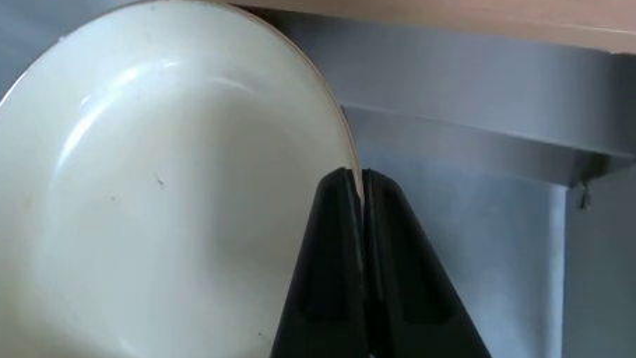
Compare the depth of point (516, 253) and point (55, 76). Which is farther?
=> point (516, 253)
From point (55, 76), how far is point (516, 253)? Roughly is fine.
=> approximately 0.88 m
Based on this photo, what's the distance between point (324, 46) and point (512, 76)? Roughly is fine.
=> approximately 0.23 m
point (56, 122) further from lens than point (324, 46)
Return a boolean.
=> false
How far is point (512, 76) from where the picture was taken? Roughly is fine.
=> approximately 0.52 m
